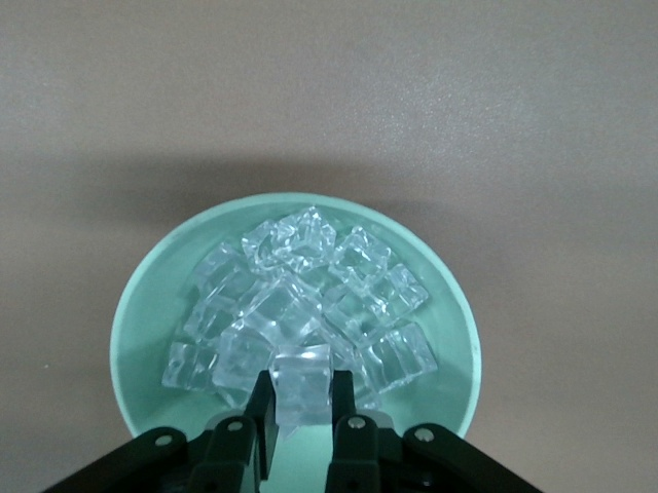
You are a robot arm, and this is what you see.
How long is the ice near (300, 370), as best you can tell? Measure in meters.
0.028
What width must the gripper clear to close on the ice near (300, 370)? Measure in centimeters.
2.0
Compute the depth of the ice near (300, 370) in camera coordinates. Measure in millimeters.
147
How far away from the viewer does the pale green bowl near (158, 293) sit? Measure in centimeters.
15.3
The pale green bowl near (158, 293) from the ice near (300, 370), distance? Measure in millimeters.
62
